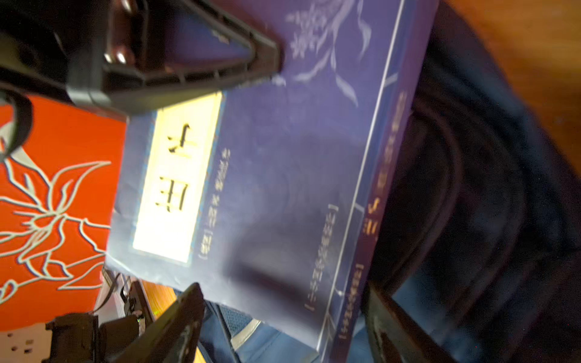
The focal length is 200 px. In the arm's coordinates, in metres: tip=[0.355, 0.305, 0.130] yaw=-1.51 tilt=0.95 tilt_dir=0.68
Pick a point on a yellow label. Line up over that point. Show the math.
Yellow label: pixel (175, 175)
Going straight down, the gripper lands at: (285, 290)
Gap right in the picture ≈ -0.044 m
Gap up in the picture ≈ 0.052 m
Picture right, in the arm's axes = (cos(yaw), sin(yaw)) = (cos(-1.51), sin(-1.51)) = (0.061, -0.998)
Picture up, in the arm's axes = (-sin(yaw), cos(yaw)) = (0.998, 0.061)
Move = gap right · picture right + gap up · picture up = -0.044 · (0.061, -0.998) + 0.052 · (0.998, 0.061) = (0.049, 0.047) m
New position = tip + move = (0.355, 0.305) + (0.049, 0.047) = (0.404, 0.352) m
Distance to move = √(0.049² + 0.047²) = 0.068 m
Lined up before moving (within 0.02 m)? 0.068 ≥ 0.02, so no
